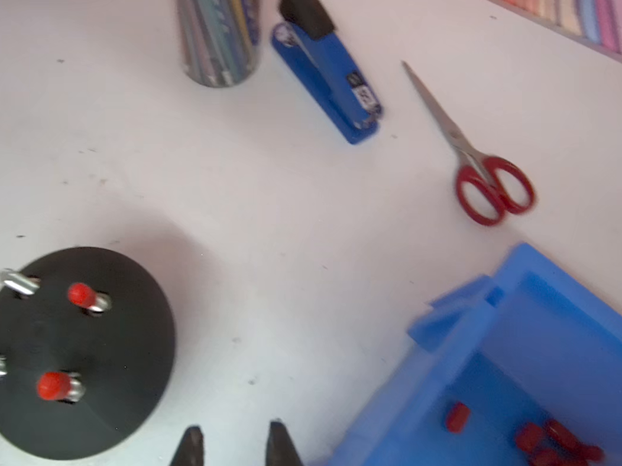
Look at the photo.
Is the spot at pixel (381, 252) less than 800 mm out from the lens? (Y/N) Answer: Y
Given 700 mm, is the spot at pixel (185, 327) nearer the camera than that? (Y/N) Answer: Y
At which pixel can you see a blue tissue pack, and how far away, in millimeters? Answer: There isn't a blue tissue pack in this view.
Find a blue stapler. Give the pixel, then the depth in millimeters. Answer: (327, 67), 371 mm
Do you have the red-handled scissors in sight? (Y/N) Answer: Y
